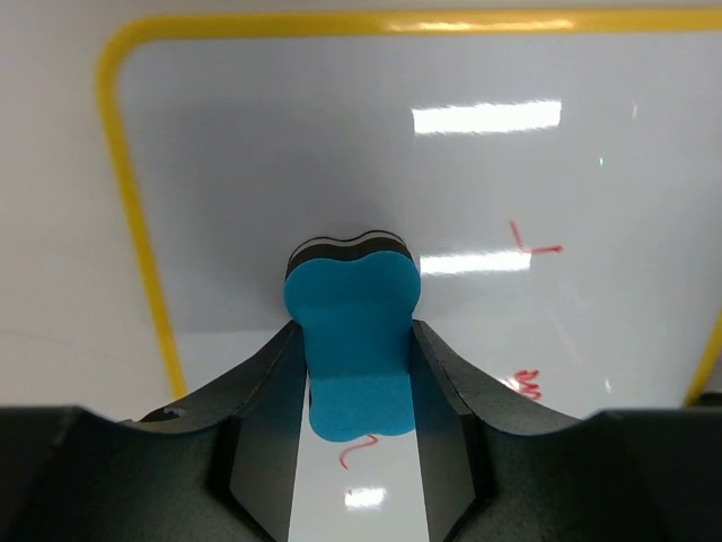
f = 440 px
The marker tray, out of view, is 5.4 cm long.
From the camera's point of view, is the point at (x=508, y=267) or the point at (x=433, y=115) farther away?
The point at (x=508, y=267)

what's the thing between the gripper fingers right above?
the whiteboard

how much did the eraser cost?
I can't tell its price from a photo.

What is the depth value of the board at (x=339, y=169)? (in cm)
13.5 centimeters

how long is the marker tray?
The marker tray is 5.4 cm long.

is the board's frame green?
no, it's yellow

